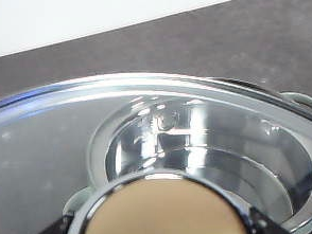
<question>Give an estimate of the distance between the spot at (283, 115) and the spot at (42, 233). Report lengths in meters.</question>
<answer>0.120 meters.</answer>
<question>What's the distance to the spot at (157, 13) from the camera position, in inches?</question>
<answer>38.2 inches.</answer>
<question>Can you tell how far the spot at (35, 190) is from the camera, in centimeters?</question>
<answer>19.5 centimeters.</answer>
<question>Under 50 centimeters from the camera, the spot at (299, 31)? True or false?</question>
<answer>False.</answer>
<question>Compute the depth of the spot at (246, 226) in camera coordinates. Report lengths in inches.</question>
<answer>4.2 inches.</answer>
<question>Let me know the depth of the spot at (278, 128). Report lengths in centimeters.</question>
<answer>19.9 centimeters.</answer>
